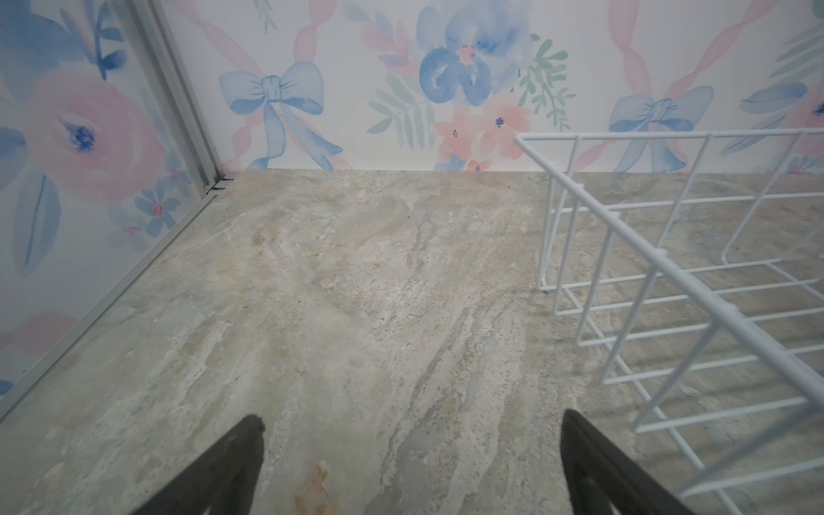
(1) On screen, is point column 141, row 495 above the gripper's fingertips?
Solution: no
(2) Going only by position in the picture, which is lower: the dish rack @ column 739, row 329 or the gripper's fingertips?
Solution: the gripper's fingertips
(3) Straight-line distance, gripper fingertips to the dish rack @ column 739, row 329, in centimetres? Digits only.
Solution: 10
